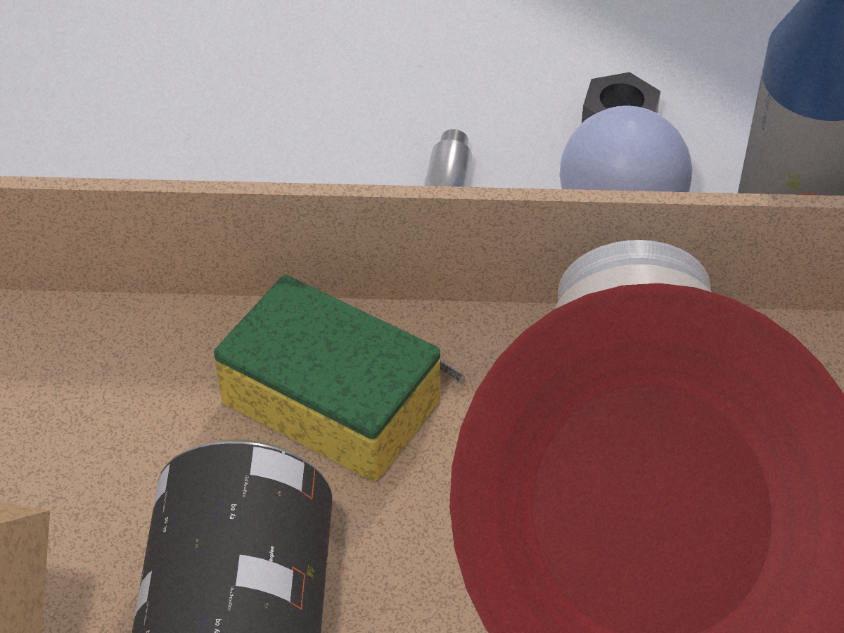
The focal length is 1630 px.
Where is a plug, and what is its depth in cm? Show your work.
Position in the image: (450, 161)
Edges: (430, 155), (471, 163)
Apparent size = √((471 − 430)² + (163 − 155)²) = 42 px
Actual size ≈ 2.1 cm
Distance from the camera = focal length × actual size / apparent size = 1630 × 2.1 / 42 = 81.5 cm
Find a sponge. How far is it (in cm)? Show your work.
Position in the image: (329, 376)
Edges: (235, 325), (422, 423)
Apparent size = √((422 − 235)² + (423 − 325)²) = 211 px
Actual size ≈ 9.7 cm
Distance from the camera = focal length × actual size / apparent size = 1630 × 9.7 / 211 = 74.9 cm
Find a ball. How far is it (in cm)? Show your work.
Position in the image: (626, 153)
Edges: (565, 146), (688, 149)
Apparent size = √((688 − 565)² + (149 − 146)²) = 123 px
Actual size ≈ 6.0 cm
Distance from the camera = focal length × actual size / apparent size = 1630 × 6.0 / 123 = 79.5 cm
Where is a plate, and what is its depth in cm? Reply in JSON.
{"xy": [653, 473], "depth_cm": 66.4}
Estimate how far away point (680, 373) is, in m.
0.67
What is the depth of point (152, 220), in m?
0.78
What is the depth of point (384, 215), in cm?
76.8
